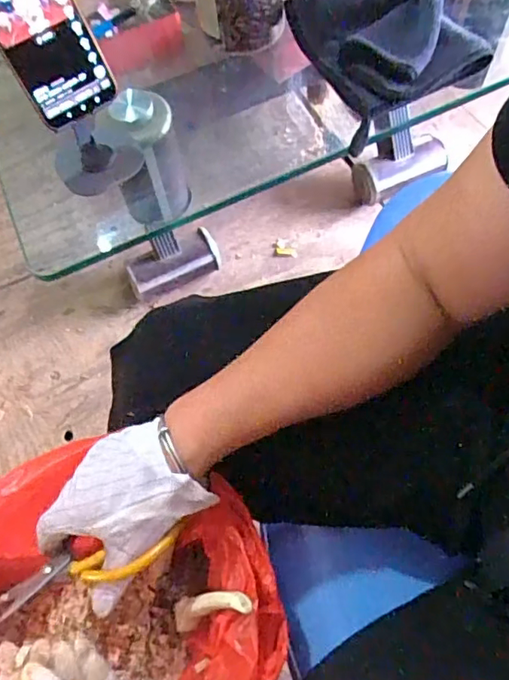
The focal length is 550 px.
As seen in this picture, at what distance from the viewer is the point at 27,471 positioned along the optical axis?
1.479 feet

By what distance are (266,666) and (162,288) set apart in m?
0.694

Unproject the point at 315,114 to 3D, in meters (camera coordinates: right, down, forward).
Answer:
(0.125, -0.466, 1.127)

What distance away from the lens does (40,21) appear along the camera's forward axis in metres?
0.434

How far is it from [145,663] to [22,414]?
0.569 metres

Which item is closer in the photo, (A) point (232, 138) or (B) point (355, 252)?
(B) point (355, 252)

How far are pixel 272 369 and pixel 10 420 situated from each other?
2.243ft

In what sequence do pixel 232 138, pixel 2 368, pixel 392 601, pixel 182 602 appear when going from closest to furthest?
1. pixel 182 602
2. pixel 392 601
3. pixel 2 368
4. pixel 232 138

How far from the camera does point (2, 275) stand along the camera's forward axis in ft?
3.403

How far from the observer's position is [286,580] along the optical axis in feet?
1.657

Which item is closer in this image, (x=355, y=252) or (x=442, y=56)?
(x=442, y=56)

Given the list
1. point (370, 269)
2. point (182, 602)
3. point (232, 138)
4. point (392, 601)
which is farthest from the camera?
point (232, 138)

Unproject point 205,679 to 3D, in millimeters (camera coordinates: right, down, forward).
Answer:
(-39, 267, 450)

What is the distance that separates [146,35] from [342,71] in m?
0.383

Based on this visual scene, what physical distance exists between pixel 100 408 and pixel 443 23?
2.398 ft

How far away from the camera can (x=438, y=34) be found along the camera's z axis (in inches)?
21.00

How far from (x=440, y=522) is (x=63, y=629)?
0.342 metres

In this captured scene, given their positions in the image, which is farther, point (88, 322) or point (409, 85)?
point (88, 322)

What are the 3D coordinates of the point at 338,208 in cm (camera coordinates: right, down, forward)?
(15.9, -25.0, 104.2)

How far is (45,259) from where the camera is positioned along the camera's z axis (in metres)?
1.039

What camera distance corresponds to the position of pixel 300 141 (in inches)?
44.52

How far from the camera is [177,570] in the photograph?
1.632ft

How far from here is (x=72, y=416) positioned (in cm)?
92.5
